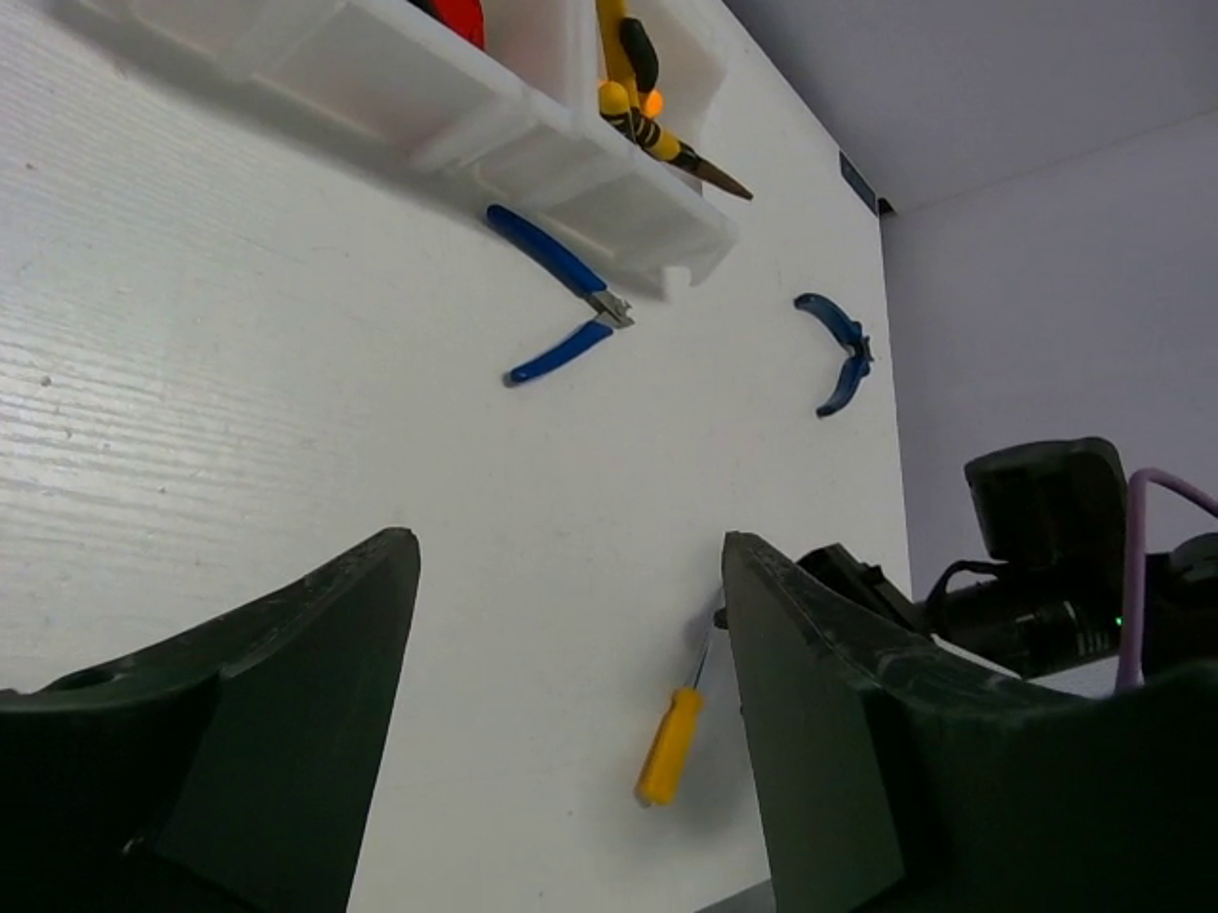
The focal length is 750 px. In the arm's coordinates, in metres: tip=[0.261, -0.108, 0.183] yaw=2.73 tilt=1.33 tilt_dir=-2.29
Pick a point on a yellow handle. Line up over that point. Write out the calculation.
Yellow handle: pixel (674, 737)
Going straight down, the gripper lands at: (194, 604)
Error right in the image ≈ 0.269 m
Error up in the image ≈ -0.052 m
Image right, in the arm's axes = (cos(yaw), sin(yaw)) = (cos(2.73), sin(2.73)) = (-0.916, 0.400)
Image up, in the arm's axes = (-sin(yaw), cos(yaw)) = (-0.400, -0.916)
Move = error right * image right + error up * image up = 0.269 * (-0.916, 0.400) + (-0.052) * (-0.400, -0.916) = (-0.226, 0.155) m
Goal = tip + move = (0.261, -0.108) + (-0.226, 0.155) = (0.035, 0.047) m
Length of the move = sqrt((-0.226)^2 + 0.155^2) = 0.274 m
Lined up to begin with (within 0.02 m)? 0.274 >= 0.02, so no
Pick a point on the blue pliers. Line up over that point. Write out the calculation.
Blue pliers: pixel (611, 318)
Going straight down, the gripper lands at: (194, 604)
Error right in the image ≈ 0.205 m
Error up in the image ≈ 0.187 m
Image right, in the arm's axes = (cos(yaw), sin(yaw)) = (cos(2.73), sin(2.73)) = (-0.916, 0.400)
Image up, in the arm's axes = (-sin(yaw), cos(yaw)) = (-0.400, -0.916)
Move = error right * image right + error up * image up = 0.205 * (-0.916, 0.400) + 0.187 * (-0.400, -0.916) = (-0.263, -0.089) m
Goal = tip + move = (0.261, -0.108) + (-0.263, -0.089) = (-0.002, -0.197) m
Length of the move = sqrt((-0.263)^2 + (-0.089)^2) = 0.278 m
Lined up to begin with (within 0.02 m)? 0.278 >= 0.02, so no
